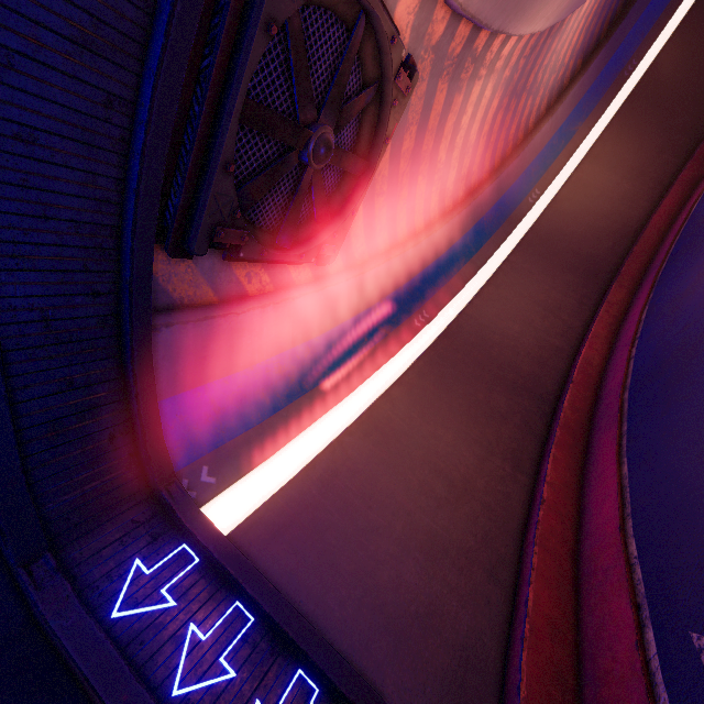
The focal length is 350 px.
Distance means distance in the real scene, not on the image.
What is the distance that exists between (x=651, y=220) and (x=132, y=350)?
106ft

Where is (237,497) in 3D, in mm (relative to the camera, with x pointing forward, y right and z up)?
(8562, -2796, -3545)

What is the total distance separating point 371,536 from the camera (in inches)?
353

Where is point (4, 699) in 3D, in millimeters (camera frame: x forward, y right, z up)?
(4180, -4121, -4121)

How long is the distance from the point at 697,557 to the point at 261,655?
8541 mm

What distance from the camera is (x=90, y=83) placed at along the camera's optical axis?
179 inches

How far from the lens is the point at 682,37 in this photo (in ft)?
91.5

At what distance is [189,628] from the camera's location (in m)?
5.46

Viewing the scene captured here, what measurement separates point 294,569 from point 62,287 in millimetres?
6787

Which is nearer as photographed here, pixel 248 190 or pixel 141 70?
pixel 141 70

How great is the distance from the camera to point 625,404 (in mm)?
13969

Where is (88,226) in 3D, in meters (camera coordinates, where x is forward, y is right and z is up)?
(5.34, -4.00, 1.91)

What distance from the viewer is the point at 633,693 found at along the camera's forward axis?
6328 mm

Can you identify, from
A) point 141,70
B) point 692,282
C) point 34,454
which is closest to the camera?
point 141,70

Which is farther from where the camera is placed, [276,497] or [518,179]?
[518,179]

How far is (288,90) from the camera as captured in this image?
6898 millimetres

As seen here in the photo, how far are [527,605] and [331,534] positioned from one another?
502cm

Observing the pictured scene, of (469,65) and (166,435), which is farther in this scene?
(469,65)

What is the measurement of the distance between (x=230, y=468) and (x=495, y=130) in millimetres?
22517

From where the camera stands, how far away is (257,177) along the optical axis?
729cm

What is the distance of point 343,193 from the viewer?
10.3 m

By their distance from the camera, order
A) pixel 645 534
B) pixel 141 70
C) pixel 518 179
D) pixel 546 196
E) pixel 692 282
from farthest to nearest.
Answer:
1. pixel 546 196
2. pixel 518 179
3. pixel 692 282
4. pixel 645 534
5. pixel 141 70

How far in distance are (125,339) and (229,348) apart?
280 centimetres
